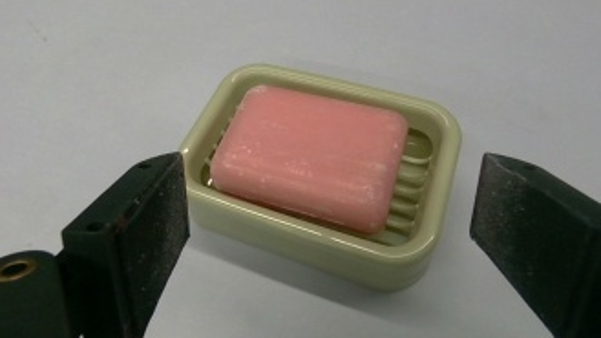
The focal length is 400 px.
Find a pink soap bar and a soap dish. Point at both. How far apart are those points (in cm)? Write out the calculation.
Pink soap bar: pixel (309, 154), depth ≈ 16.3 cm
Soap dish: pixel (382, 258), depth ≈ 15.2 cm
Gap in the image plane ≈ 4.9 cm
Depth gap = 16.3 − 15.2 = 1.1 cm
Total distance = √(gap in the image plane² + depth gap²) = √(4.9² + 1.1²) = 5.0 cm
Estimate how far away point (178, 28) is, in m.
0.28
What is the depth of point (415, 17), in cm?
26.4
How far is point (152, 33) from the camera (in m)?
0.28
